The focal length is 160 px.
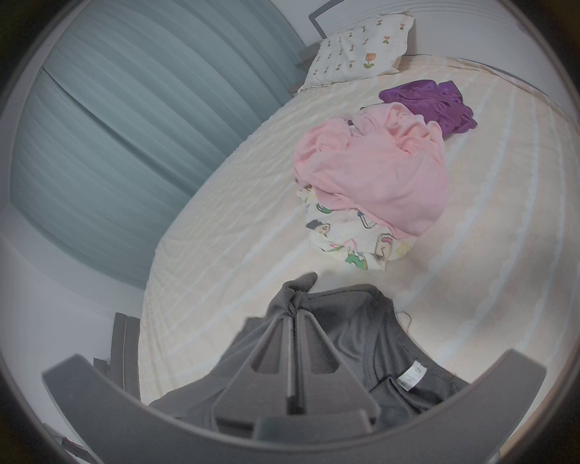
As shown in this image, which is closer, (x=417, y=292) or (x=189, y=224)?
(x=417, y=292)

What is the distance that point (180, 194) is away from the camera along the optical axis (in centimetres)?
122.2

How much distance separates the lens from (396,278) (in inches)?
6.21

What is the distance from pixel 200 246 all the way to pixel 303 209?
1.324ft

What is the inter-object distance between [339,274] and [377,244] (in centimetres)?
7.0

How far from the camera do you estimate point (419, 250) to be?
6.10 inches

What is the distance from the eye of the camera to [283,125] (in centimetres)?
61.9

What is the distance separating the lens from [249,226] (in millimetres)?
376

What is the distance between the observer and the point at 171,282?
53.5cm

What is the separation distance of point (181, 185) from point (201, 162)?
0.28 metres

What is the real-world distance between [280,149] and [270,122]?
459 mm

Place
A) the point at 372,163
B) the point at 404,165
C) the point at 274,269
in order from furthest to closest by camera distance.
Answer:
the point at 274,269
the point at 372,163
the point at 404,165

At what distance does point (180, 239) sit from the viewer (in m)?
0.70

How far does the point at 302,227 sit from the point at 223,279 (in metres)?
0.22

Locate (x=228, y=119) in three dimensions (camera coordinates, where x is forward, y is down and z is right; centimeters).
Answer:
(101.8, -88.3, -47.6)

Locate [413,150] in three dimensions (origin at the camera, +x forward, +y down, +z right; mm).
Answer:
(130, -89, 133)

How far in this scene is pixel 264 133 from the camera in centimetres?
71.8

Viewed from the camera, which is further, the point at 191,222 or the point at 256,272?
the point at 191,222

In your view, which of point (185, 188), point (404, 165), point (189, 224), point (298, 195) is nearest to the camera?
point (404, 165)

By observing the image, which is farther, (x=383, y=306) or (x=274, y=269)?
(x=274, y=269)

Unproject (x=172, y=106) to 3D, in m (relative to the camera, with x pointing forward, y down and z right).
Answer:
(0.779, -0.922, -0.858)

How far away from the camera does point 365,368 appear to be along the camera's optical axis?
0.376 ft

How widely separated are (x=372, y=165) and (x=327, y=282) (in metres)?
0.16
